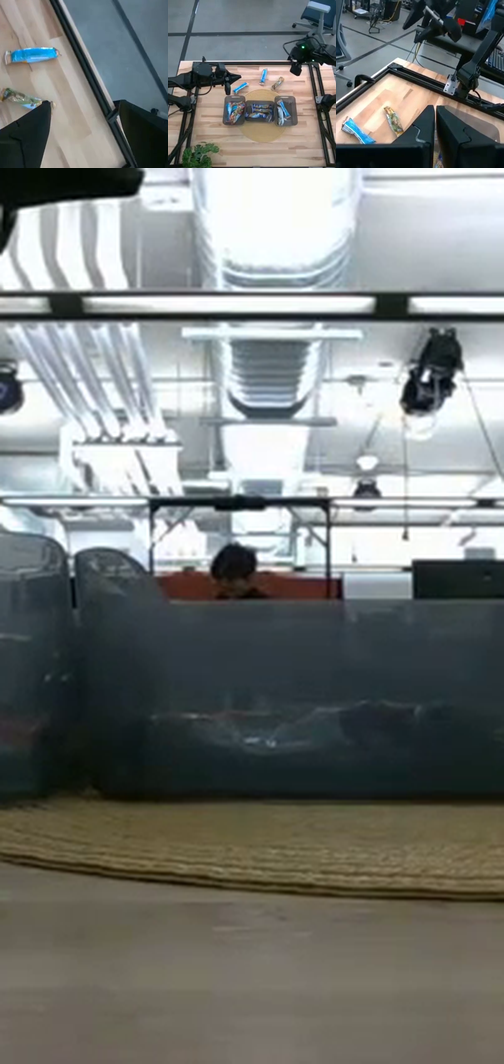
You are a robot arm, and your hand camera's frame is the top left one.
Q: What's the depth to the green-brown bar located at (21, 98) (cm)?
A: ~33.2 centimetres
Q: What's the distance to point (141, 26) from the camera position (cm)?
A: ~176.1 centimetres
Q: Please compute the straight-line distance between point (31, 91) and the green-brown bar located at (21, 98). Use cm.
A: ~4.1 centimetres
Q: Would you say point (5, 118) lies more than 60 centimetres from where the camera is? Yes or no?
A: No
